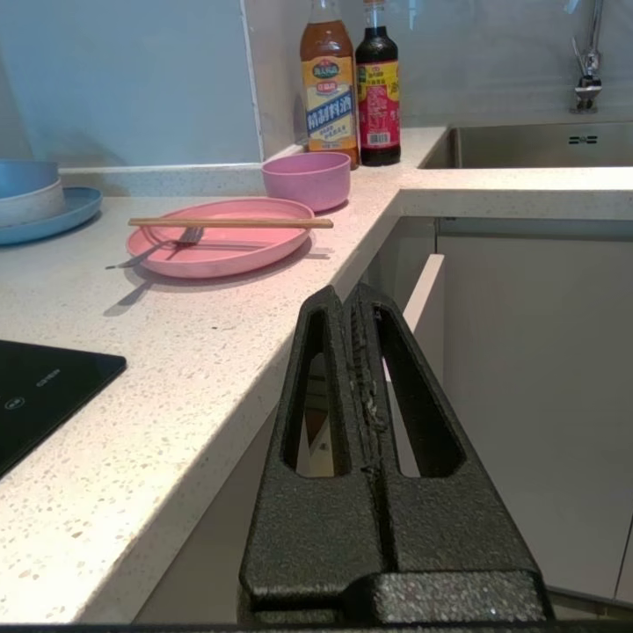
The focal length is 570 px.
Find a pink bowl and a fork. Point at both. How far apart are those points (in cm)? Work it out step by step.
Pink bowl: pixel (305, 177), depth ≈ 68.5 cm
Fork: pixel (192, 236), depth ≈ 66.0 cm
Difference across the image ≈ 15.1 cm
Depth difference = 68.5 − 66.0 = 2.5 cm
Total distance = √(difference across the image² + depth difference²) = √(15.1² + 2.5²) = 15.3 cm
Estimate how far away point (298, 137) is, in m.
0.912
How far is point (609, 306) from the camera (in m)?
0.783
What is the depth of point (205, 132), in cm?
81.7
